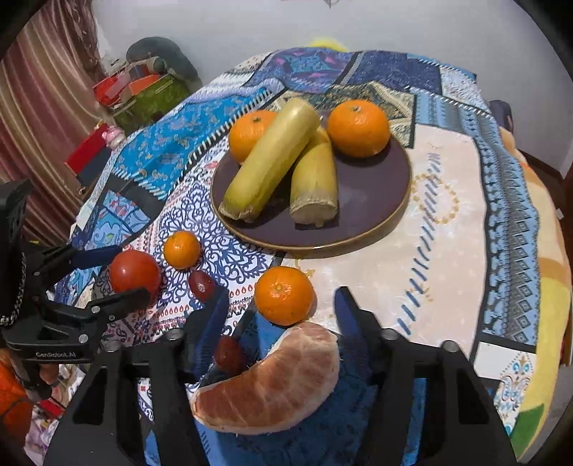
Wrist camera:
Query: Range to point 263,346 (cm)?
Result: 13.3 cm
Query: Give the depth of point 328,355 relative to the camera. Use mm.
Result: 109 mm
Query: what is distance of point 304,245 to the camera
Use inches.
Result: 6.0 in
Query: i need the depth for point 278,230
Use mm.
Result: 173 mm
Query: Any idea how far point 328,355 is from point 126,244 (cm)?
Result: 22.6 cm
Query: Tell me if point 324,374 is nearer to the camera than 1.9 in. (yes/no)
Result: No
